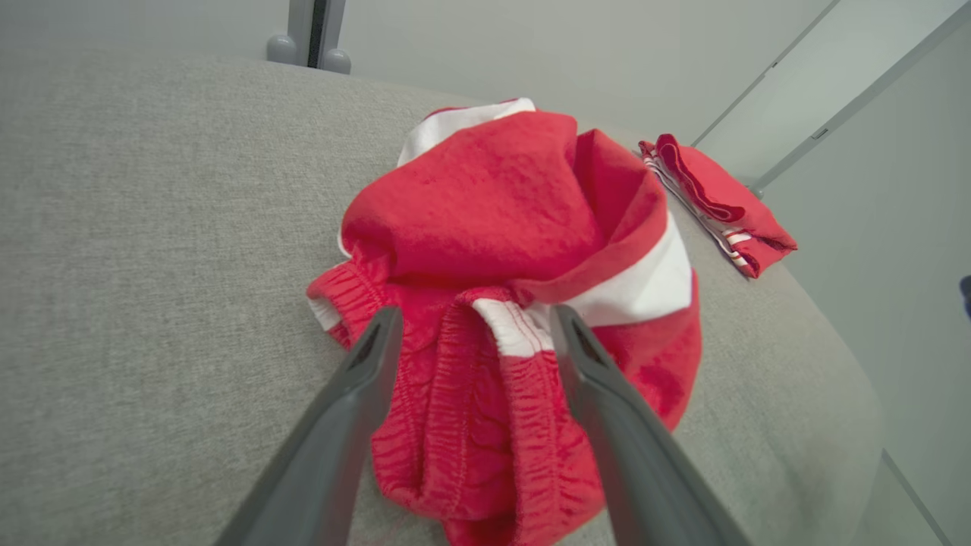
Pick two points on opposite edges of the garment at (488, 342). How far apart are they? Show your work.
Actual span ≈ 14.4 cm
Opposite edges: (375, 475), (641, 164)
Span in the image = √((641 − 375)² + (475 − 164)²) = 409 px
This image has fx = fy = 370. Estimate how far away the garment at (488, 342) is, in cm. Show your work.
Depth = focal length × actual span / span in the image = 370 × 14.4 / 409 = 13.0 cm
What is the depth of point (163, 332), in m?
0.128
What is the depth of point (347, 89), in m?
0.276
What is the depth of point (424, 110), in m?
0.302
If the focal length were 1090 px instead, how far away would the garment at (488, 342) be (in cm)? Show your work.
Depth = focal length × actual span / span in the image = 1090 × 14.4 / 409 = 38.4 cm
